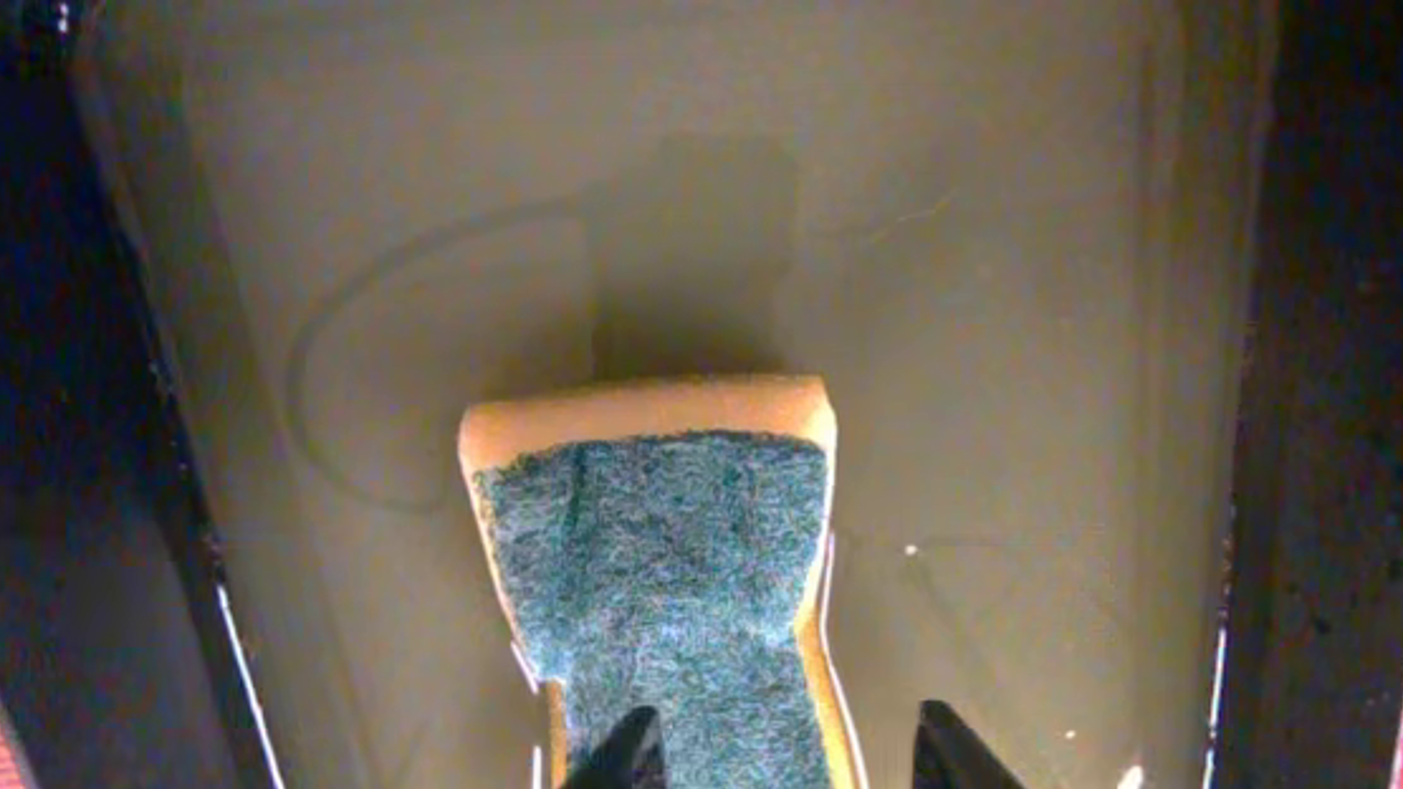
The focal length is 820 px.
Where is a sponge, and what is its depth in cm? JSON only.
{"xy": [671, 557], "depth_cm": 11.4}
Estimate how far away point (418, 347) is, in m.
0.13
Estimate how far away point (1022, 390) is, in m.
0.14
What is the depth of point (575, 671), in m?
0.12
